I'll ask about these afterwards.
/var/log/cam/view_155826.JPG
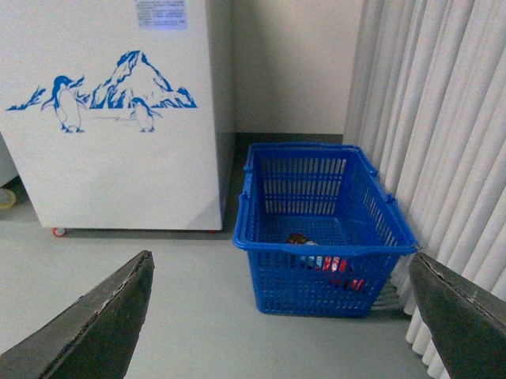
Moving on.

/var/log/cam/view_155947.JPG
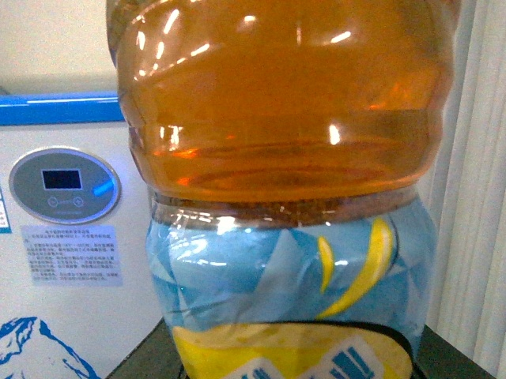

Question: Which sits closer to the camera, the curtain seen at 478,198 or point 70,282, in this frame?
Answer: point 70,282

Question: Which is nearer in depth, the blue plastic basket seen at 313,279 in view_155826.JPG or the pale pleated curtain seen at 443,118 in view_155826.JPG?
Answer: the pale pleated curtain

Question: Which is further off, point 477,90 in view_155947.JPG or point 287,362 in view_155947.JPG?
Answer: point 477,90 in view_155947.JPG

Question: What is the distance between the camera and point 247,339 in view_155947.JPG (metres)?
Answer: 0.066 m

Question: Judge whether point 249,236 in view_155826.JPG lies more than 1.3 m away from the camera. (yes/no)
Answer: no

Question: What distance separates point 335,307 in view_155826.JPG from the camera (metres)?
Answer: 0.708 m

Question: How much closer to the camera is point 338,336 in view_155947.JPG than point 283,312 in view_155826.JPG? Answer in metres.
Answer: 0.656 m

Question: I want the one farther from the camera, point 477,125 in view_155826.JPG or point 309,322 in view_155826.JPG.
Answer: point 309,322 in view_155826.JPG

